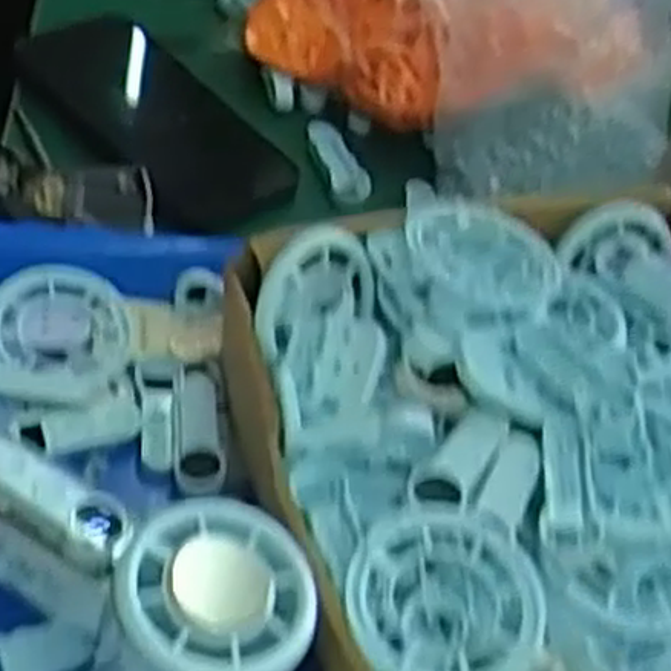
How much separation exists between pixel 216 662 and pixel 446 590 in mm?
75

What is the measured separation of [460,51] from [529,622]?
31.2 cm

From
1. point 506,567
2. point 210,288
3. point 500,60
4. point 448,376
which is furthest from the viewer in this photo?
point 500,60

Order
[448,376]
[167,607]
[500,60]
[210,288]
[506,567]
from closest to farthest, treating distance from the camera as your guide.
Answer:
[167,607] → [506,567] → [448,376] → [210,288] → [500,60]

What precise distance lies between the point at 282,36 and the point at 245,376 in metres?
0.25

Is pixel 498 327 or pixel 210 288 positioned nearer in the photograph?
pixel 498 327

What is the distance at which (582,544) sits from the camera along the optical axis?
14.18 inches

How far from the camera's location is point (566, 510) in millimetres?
365

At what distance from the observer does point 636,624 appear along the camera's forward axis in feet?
1.13

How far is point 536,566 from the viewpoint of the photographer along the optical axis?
13.84 inches

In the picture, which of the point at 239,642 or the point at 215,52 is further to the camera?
the point at 215,52

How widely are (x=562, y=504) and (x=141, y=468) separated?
0.494 ft

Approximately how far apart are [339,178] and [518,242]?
0.14m

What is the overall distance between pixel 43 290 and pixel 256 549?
168mm

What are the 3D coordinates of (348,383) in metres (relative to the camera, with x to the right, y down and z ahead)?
(0.004, 0.016, 0.389)

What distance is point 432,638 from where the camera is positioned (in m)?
0.34

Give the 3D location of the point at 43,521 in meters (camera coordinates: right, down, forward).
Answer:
(-0.085, 0.055, 0.333)

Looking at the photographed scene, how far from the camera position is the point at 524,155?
0.56 m

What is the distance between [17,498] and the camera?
1.099 feet

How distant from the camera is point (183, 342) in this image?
45.8 cm

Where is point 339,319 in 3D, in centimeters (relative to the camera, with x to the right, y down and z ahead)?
(0.1, -0.6, 39.7)

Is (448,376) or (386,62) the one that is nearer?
(448,376)

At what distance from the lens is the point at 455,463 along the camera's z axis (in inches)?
14.58
